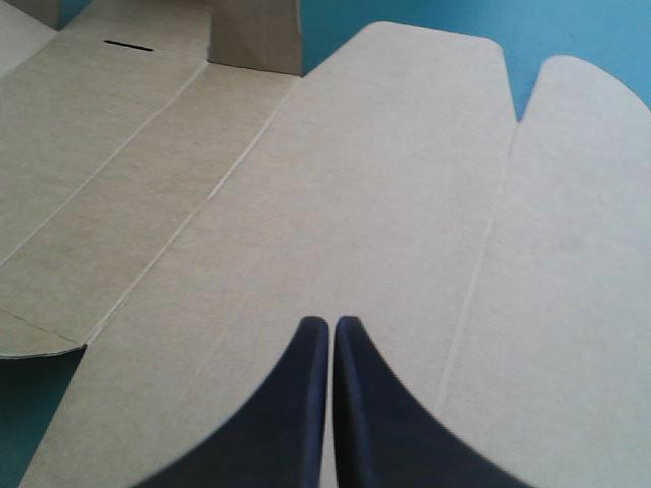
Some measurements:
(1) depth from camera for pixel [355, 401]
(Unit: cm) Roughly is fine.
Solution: 8 cm.
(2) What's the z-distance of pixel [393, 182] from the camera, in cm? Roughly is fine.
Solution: 29 cm.
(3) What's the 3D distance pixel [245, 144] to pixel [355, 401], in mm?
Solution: 246 mm.
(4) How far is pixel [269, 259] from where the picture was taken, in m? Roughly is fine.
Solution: 0.26 m.
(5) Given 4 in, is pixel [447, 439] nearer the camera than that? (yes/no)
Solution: Yes.
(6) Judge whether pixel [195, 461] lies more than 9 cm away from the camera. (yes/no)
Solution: No.
